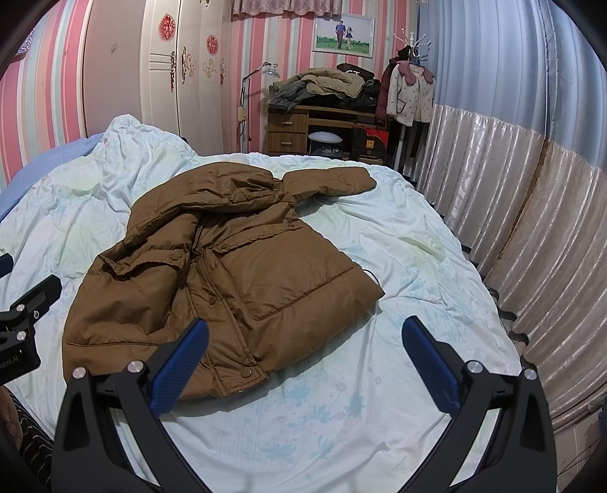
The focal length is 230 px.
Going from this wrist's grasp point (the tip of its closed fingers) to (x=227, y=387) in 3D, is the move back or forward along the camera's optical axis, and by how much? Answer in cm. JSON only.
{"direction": "forward", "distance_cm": 10.3}

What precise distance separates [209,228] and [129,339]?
300 mm

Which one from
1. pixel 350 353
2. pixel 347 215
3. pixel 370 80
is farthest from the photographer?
pixel 370 80

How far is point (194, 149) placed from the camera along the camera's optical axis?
1660 millimetres

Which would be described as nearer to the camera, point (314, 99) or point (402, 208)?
point (402, 208)

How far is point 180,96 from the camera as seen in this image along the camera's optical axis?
1235mm

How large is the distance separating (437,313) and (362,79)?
7.137 feet

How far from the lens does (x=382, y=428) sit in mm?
235

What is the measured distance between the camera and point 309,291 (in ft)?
1.108

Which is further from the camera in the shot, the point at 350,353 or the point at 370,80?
the point at 370,80

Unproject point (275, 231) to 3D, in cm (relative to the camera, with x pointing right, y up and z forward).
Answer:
(-5.3, 4.3, 47.5)

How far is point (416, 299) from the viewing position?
1.305 feet

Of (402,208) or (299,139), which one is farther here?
(299,139)

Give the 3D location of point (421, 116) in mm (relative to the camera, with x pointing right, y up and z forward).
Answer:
(1155, 1304, 1734)

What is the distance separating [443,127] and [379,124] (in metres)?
0.612

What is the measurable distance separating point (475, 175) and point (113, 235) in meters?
1.938

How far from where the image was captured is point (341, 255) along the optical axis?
1.342 ft

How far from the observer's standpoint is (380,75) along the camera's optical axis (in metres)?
1.910

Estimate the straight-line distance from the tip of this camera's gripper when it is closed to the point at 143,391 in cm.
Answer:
9.3

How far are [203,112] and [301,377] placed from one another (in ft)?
7.067

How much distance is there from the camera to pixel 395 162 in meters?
2.175

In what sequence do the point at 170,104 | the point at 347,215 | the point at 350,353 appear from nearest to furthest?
the point at 350,353 < the point at 347,215 < the point at 170,104

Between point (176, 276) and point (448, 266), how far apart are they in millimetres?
579

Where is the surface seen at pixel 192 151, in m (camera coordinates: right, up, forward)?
(-0.544, 0.511, 1.004)

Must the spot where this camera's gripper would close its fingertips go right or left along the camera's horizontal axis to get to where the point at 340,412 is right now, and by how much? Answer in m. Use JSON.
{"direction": "right", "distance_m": 0.053}

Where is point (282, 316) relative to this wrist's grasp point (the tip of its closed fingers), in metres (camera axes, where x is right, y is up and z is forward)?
(-0.025, -0.049, 0.176)

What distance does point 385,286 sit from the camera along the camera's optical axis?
0.425 m
